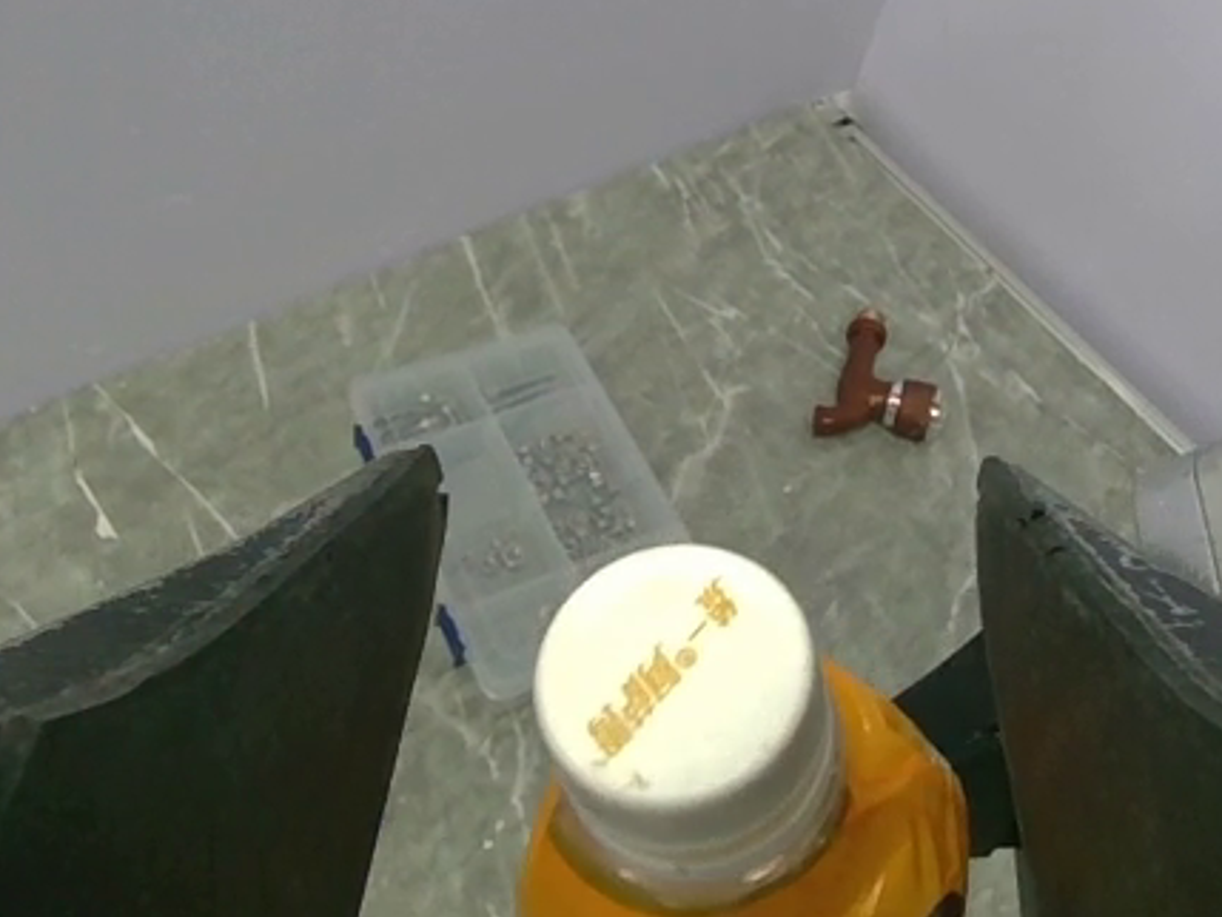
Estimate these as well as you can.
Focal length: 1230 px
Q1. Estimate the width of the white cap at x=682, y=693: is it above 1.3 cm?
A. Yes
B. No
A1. A

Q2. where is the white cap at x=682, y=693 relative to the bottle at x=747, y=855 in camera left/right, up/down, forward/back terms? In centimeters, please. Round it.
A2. Left: 1 cm, up: 2 cm and back: 1 cm

